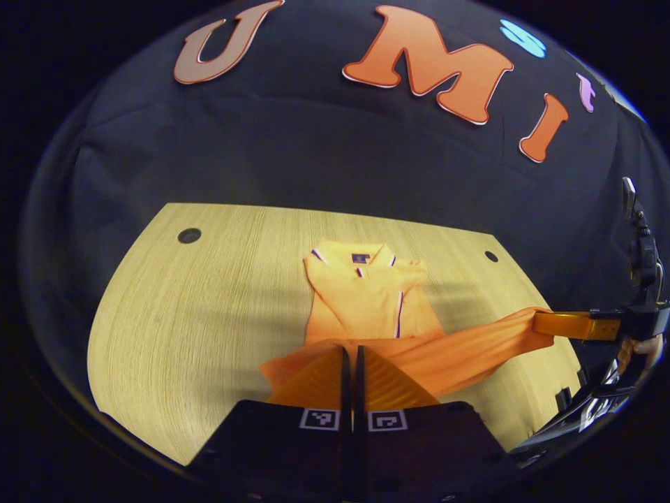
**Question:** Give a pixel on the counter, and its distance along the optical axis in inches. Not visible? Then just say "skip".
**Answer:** column 186, row 307, 12.2 inches

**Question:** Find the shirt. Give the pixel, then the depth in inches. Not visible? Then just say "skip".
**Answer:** column 364, row 297, 15.2 inches

